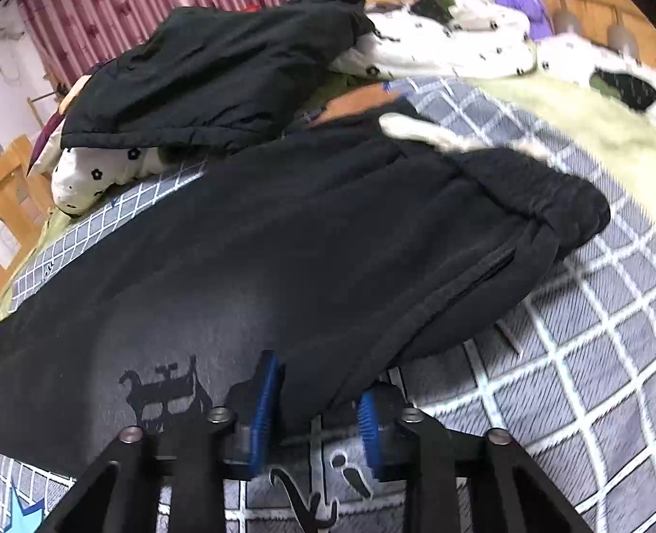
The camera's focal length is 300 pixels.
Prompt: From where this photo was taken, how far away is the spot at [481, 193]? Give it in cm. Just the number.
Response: 15.0

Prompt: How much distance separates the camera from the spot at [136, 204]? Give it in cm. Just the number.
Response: 39.1

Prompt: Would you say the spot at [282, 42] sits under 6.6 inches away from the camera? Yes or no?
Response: No.

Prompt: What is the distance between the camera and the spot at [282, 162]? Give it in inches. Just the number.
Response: 10.5

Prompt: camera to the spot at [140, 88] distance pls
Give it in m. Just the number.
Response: 0.327

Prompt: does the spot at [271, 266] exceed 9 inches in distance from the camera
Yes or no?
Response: No.

